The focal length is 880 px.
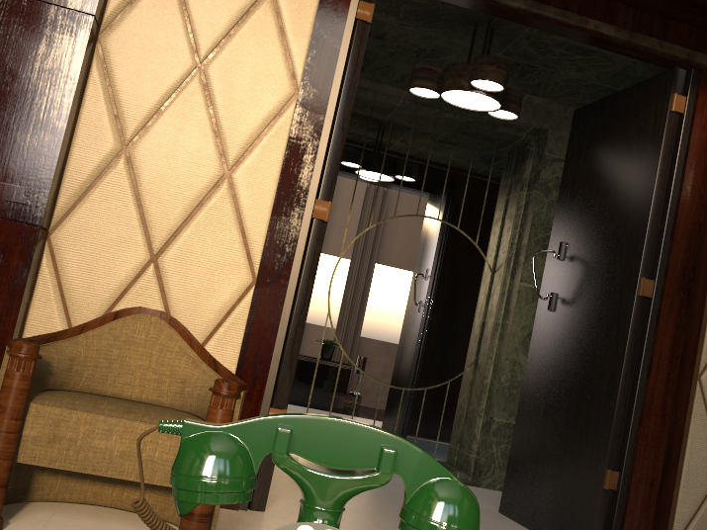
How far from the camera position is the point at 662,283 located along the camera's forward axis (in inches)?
119

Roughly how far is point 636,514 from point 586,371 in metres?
0.55

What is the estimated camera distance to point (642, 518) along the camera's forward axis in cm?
294

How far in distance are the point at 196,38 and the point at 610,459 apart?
1.94 m

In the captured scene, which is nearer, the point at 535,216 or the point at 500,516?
the point at 500,516

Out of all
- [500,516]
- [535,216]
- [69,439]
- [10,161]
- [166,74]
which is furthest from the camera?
[535,216]

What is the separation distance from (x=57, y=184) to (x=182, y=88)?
450 mm

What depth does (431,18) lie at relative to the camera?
381 centimetres

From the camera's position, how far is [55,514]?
226 cm

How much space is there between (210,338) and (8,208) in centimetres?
65

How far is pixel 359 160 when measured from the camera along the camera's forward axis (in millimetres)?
4670

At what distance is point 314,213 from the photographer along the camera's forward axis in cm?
283

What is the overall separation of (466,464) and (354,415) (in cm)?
63

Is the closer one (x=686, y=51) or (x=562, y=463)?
(x=686, y=51)

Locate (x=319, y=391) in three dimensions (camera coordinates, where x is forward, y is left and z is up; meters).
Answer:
(4.57, 0.17, -0.65)

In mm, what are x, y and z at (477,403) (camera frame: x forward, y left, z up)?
(4549, -646, -725)

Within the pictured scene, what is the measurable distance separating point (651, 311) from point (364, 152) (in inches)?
81.9

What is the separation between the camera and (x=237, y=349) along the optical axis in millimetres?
2611

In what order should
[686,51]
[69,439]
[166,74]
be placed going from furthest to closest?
[686,51], [166,74], [69,439]

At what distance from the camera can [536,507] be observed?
3.38 m

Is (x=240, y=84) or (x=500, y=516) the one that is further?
(x=500, y=516)

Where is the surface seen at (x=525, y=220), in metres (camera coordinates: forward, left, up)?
(4.55, -0.90, 0.24)

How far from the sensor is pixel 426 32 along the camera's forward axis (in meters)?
3.98
